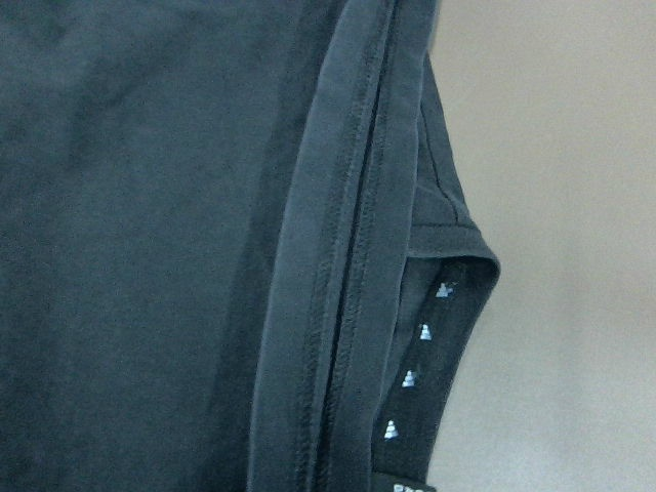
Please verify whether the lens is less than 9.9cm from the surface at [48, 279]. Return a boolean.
false
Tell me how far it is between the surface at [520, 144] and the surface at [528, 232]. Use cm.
4.9cm
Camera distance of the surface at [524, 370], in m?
0.212m
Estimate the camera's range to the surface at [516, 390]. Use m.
0.208m
